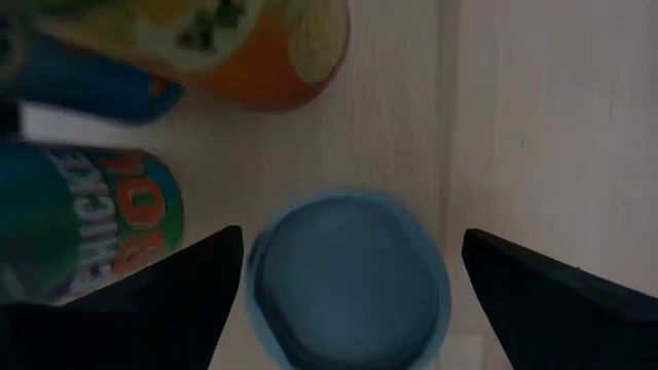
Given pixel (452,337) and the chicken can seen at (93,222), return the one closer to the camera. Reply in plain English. When pixel (452,337) and the chicken can seen at (93,222) are compared by distance to the camera, the closer is the chicken can seen at (93,222).
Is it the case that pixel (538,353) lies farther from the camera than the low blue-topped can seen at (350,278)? no
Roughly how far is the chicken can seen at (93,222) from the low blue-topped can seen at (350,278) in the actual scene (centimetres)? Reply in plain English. The 3D distance between the chicken can seen at (93,222) and the low blue-topped can seen at (350,278) comes to 7.7 centimeters.
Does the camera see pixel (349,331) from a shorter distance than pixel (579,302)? no
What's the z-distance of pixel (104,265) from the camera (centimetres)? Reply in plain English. In this image, the depth of pixel (104,265) is roughly 10.0 centimeters.
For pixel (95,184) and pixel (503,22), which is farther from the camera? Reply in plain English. In this photo, of pixel (95,184) and pixel (503,22), the more distant one is pixel (503,22).
